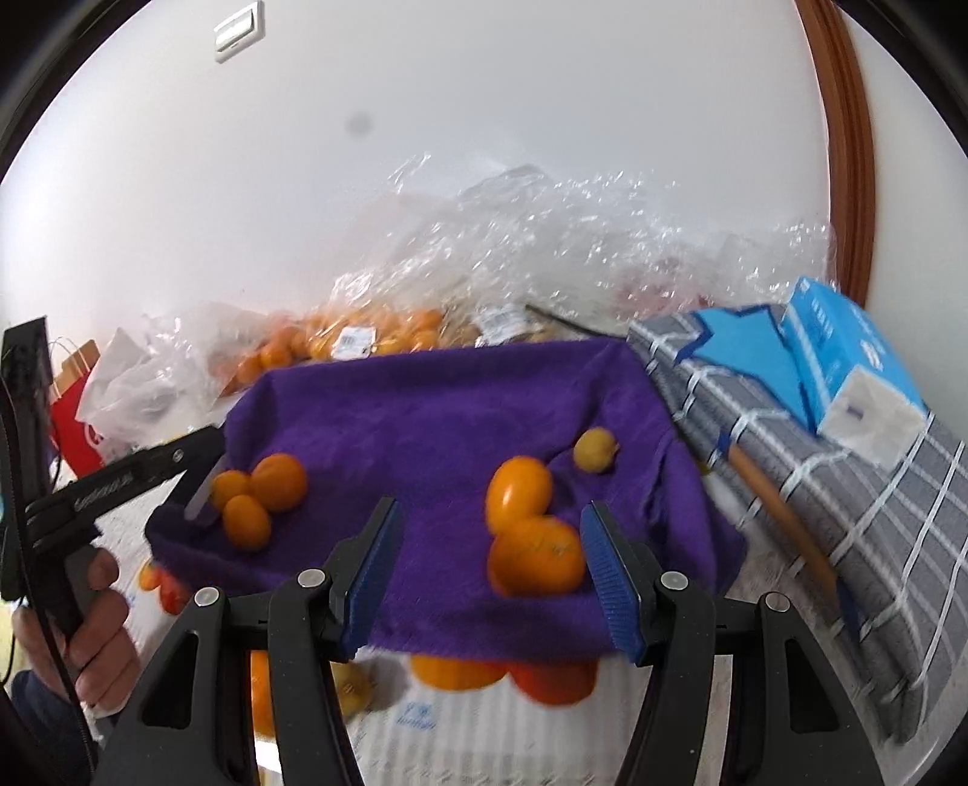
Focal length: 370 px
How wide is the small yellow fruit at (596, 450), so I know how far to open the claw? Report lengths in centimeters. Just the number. 2.7
